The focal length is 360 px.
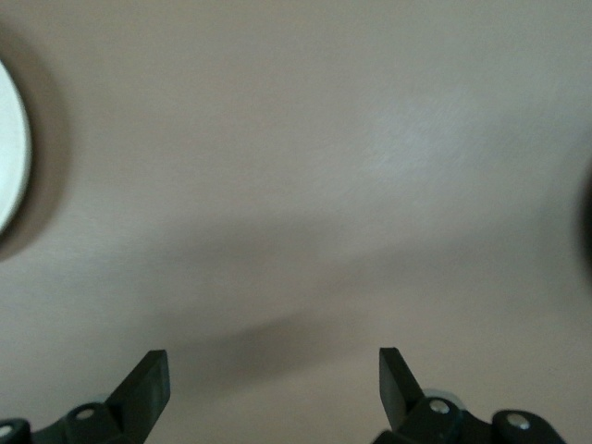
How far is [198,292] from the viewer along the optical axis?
10.52 inches

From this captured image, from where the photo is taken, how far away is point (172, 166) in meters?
0.263

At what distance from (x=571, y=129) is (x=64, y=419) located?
330mm

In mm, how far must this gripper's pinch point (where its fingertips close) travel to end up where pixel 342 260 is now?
114

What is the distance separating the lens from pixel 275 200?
0.263 metres

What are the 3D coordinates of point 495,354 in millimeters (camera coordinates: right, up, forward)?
(148, -98, 265)

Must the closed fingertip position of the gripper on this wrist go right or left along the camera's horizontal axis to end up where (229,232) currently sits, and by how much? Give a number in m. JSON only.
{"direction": "left", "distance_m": 0.039}

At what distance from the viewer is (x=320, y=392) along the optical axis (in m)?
0.269

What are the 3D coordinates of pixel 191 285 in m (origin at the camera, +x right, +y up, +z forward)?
(-0.080, -0.046, 0.267)

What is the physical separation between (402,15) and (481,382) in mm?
276

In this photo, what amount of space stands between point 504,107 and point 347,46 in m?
0.122

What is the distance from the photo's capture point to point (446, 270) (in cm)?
26.3

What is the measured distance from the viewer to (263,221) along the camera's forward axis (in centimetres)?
26.4

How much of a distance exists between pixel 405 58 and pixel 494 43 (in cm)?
6.4

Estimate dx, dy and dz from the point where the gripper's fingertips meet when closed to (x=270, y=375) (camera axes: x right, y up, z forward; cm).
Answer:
(-1.0, -5.5, 10.6)

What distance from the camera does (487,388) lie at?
0.876 ft

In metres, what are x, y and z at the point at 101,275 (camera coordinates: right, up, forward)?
(-0.148, -0.039, 0.268)

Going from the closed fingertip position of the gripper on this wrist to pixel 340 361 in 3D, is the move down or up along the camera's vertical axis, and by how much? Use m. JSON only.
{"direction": "down", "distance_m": 0.044}

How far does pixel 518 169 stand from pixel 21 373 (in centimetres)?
40.4

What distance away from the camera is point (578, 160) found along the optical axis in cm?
25.7

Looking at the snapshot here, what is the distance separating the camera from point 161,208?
26.4cm

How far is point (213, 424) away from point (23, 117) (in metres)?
0.263
